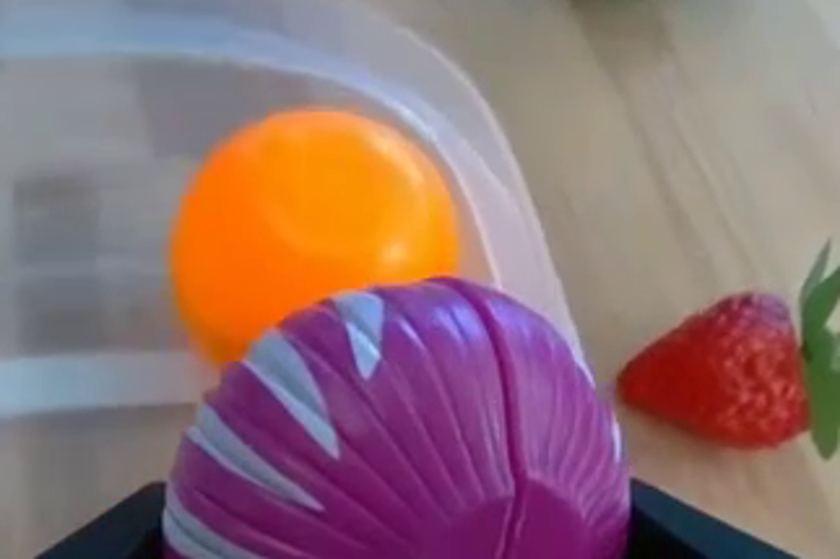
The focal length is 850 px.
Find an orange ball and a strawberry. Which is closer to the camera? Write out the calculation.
Orange ball: at (318, 201), depth: about 14.6 cm
Strawberry: at (747, 383), depth: about 16.6 cm
Depths: 14.6 < 16.6
Closer: orange ball
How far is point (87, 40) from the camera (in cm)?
22.1
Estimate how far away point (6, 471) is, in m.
0.17
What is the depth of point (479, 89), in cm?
22.1
